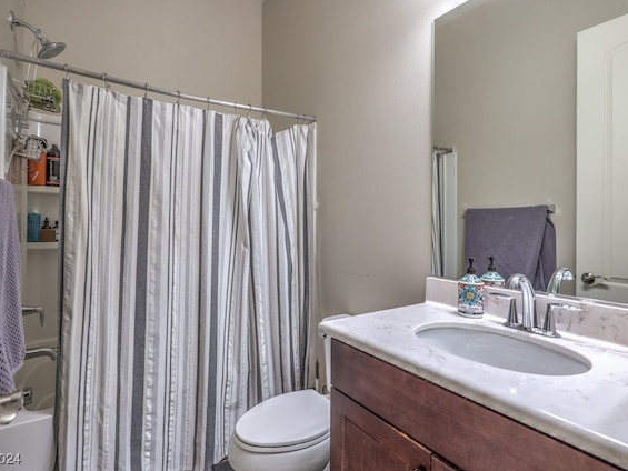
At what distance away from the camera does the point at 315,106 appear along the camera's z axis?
6.48ft

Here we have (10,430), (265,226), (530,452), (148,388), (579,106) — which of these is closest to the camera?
(530,452)

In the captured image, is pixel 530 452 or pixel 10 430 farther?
pixel 10 430

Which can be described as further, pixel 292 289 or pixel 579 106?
pixel 292 289

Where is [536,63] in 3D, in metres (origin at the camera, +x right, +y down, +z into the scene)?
(0.73, -0.56, 1.08)

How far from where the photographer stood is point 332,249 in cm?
187

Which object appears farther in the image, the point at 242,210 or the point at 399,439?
the point at 242,210

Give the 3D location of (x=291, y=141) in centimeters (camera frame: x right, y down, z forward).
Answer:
(-13, -53, 184)

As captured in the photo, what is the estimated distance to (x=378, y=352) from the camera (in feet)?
2.72

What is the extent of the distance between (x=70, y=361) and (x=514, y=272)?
1672mm

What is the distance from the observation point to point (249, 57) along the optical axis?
8.33 feet

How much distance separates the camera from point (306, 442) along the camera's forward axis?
1.18m

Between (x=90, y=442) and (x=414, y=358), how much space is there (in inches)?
54.7

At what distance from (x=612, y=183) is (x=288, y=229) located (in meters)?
1.31

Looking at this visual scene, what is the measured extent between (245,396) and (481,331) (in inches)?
47.6

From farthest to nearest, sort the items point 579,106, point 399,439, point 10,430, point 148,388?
point 148,388, point 10,430, point 579,106, point 399,439

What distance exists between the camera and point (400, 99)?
4.84 feet

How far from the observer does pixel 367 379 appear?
2.84 ft

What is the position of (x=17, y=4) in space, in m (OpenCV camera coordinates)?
(-1.47, -1.14, 1.62)

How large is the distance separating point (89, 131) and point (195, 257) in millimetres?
657

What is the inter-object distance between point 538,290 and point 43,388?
2.45 m

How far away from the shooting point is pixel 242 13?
2.50m

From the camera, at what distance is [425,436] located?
0.71 metres
